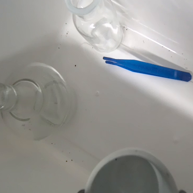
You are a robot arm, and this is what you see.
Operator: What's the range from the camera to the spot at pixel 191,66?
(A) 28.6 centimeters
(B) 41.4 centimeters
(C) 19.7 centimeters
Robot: (C) 19.7 centimeters
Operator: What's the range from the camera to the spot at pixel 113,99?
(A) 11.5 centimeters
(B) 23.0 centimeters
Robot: (B) 23.0 centimeters
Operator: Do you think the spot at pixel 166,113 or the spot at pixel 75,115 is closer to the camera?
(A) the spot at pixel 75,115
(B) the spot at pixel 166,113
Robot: (B) the spot at pixel 166,113
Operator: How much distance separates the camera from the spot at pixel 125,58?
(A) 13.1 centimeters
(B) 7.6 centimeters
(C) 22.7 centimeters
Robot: (C) 22.7 centimeters
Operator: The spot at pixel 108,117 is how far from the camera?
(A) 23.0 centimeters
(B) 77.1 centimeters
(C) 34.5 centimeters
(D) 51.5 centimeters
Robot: (A) 23.0 centimeters
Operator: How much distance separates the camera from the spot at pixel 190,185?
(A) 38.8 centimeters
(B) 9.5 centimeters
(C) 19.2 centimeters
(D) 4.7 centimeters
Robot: (C) 19.2 centimeters
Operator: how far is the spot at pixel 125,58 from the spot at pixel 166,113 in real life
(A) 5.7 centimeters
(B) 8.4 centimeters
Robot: (B) 8.4 centimeters
